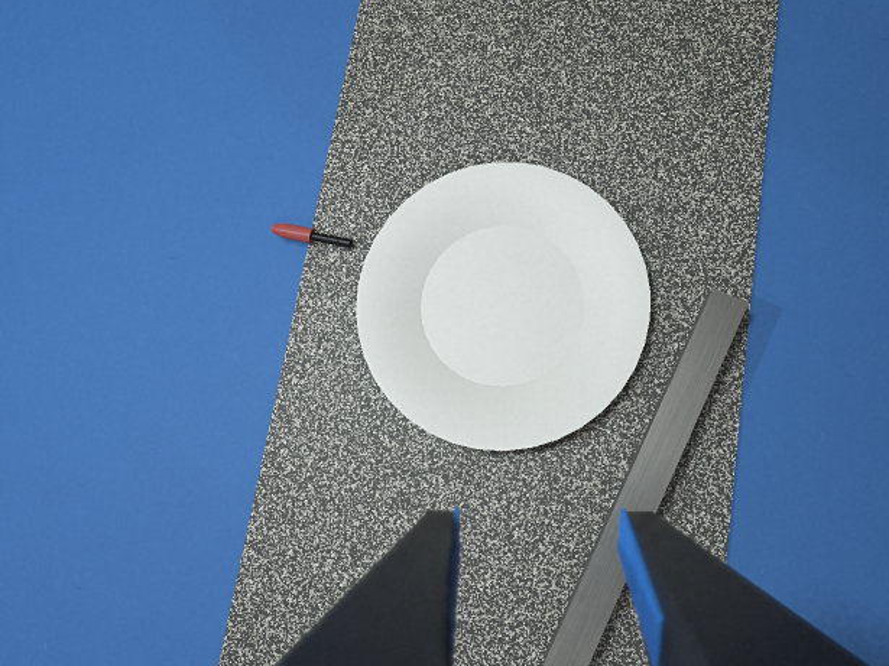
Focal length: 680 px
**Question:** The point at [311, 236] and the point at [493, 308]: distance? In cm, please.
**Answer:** 14.0

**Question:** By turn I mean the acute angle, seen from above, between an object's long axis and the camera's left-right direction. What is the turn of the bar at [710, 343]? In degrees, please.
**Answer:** 63

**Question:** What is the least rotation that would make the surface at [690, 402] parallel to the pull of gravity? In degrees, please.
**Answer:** 90

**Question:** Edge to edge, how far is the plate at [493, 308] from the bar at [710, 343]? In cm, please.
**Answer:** 2.3

